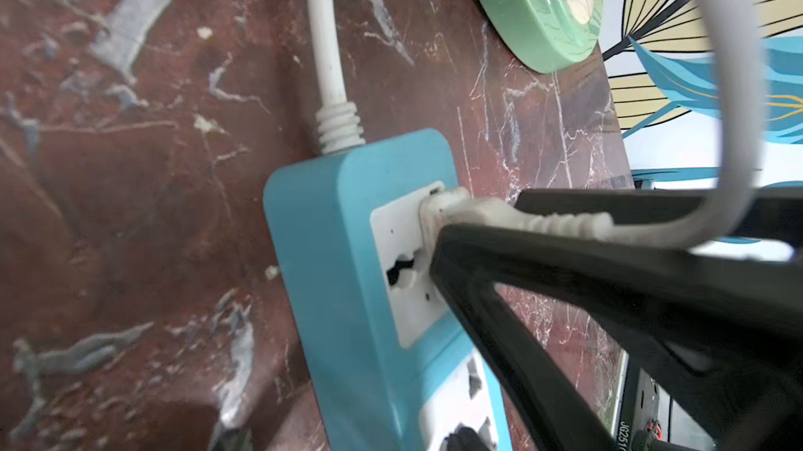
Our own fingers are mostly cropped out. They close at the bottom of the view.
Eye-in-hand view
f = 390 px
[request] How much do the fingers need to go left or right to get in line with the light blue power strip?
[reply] 0.7 centimetres to the right
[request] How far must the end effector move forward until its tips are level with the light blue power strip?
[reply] Around 0.6 centimetres
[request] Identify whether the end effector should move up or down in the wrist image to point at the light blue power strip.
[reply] Up
